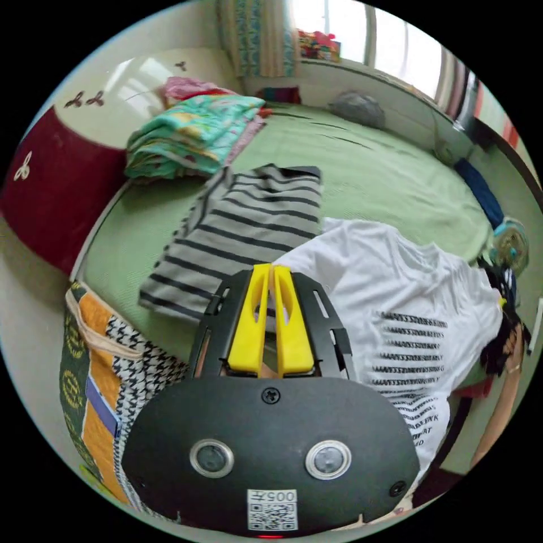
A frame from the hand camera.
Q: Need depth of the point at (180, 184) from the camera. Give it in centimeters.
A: 37 centimeters.
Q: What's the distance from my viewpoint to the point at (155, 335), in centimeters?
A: 24 centimeters.
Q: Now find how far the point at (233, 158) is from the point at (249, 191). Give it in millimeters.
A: 262 millimeters.
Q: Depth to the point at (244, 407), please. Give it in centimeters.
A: 4 centimeters.
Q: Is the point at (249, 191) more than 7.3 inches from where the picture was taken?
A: Yes.
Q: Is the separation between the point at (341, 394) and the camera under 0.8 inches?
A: No.
